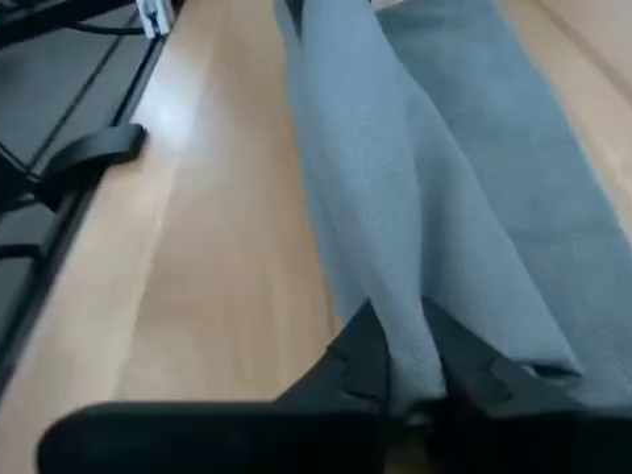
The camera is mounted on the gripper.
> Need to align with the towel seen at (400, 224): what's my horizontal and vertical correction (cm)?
0 cm left and 2 cm up to line up with the towel seen at (400, 224).
